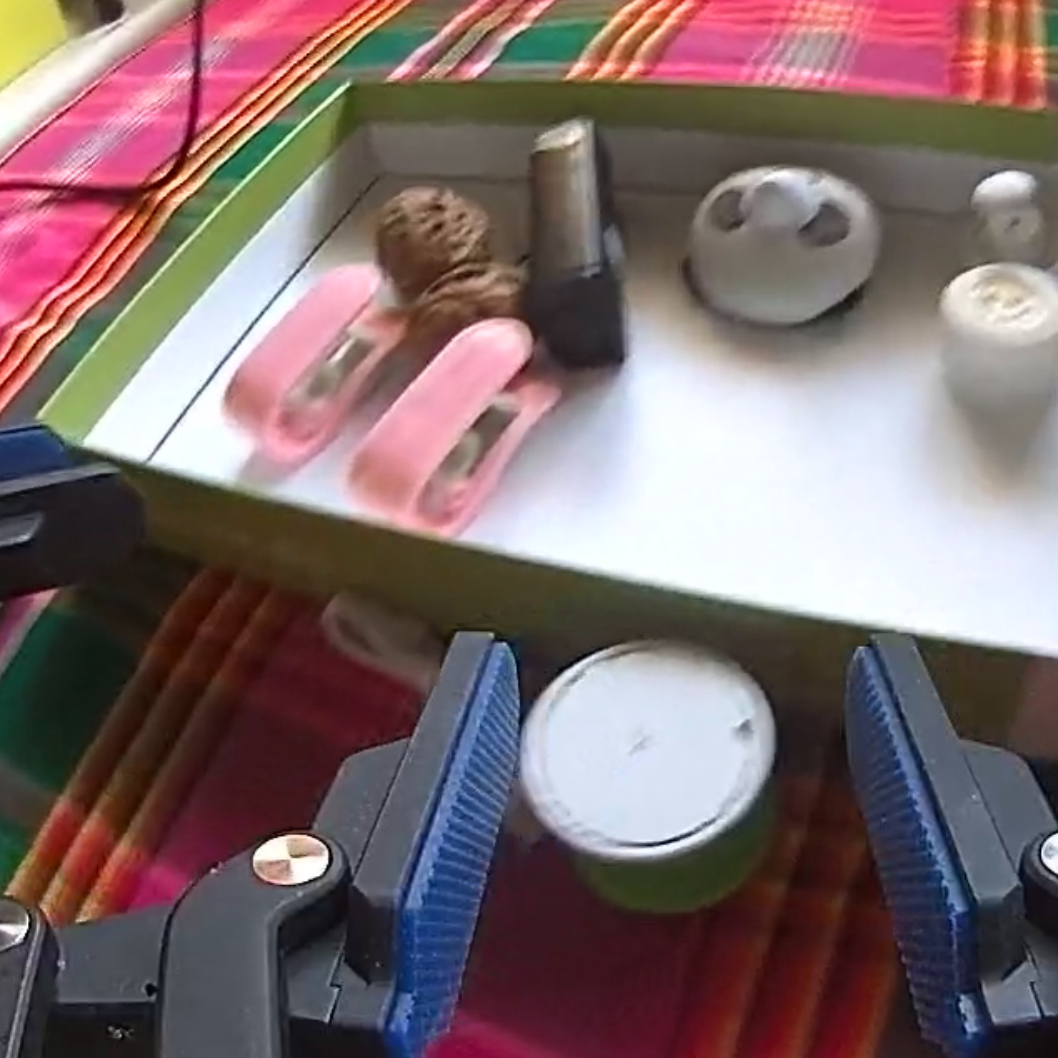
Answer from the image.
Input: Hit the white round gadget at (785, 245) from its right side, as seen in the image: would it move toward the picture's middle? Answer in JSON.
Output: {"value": "yes"}
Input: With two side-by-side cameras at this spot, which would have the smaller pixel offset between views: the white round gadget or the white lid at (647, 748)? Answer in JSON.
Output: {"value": "the white round gadget"}
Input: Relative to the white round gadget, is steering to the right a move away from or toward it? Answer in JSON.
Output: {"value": "toward"}
